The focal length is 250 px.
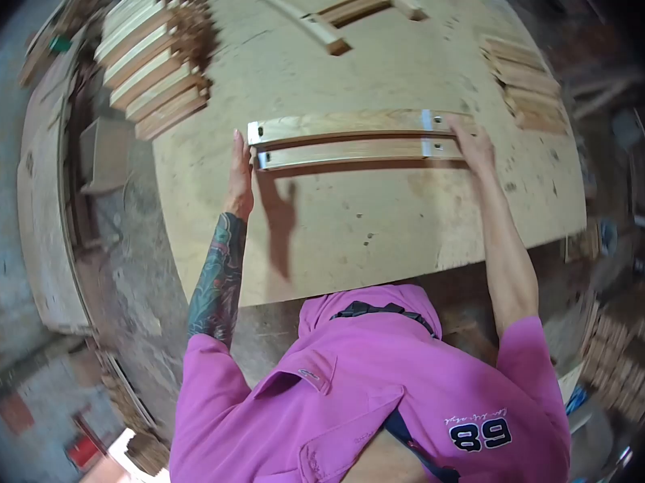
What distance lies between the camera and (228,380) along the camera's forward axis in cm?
25.1

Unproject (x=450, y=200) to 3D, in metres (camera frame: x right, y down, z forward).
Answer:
(0.283, -0.092, 0.493)

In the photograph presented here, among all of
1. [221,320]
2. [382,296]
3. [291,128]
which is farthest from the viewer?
[382,296]

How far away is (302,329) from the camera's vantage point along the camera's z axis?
51.4 centimetres

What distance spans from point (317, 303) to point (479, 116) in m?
0.602

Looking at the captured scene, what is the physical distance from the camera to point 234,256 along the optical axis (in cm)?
37.0

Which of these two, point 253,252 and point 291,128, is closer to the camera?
point 291,128

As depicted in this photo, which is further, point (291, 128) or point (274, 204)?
point (274, 204)

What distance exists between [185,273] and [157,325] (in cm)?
169.4

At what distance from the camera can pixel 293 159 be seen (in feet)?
1.517

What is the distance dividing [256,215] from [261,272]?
127mm

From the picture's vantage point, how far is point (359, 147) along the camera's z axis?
17.94 inches

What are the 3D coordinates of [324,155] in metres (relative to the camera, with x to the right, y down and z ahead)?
(0.004, -0.167, 0.460)

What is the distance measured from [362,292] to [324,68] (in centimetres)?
51.8

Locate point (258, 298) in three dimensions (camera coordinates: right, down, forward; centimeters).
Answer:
(-14.9, 13.1, 55.4)

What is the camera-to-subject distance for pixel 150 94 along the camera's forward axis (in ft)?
1.387

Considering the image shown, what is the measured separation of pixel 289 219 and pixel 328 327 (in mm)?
241

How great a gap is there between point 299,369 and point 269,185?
38.7cm

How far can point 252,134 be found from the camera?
43.2 centimetres

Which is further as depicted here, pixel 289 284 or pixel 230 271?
pixel 289 284

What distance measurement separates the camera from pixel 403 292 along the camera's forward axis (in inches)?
20.87

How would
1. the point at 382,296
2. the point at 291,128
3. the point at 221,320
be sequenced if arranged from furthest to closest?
the point at 382,296 > the point at 291,128 > the point at 221,320

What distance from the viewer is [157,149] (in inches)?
20.90
